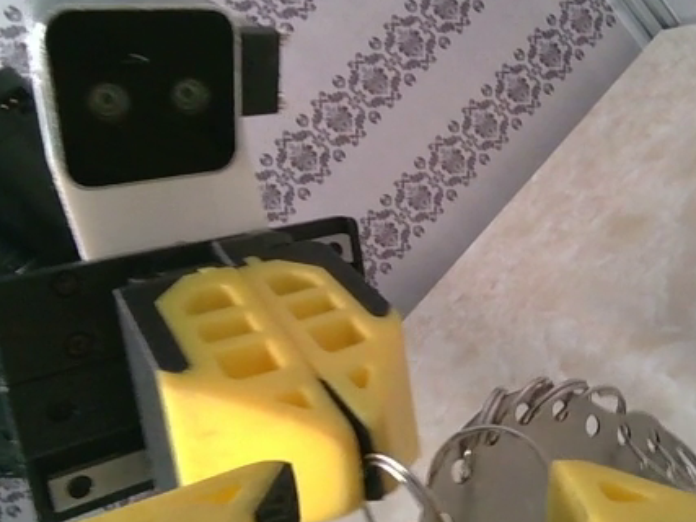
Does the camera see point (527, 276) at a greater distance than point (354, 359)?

yep

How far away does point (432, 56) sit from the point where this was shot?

approximately 735 mm

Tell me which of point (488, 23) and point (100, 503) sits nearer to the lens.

point (100, 503)

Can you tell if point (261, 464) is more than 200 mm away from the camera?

nope

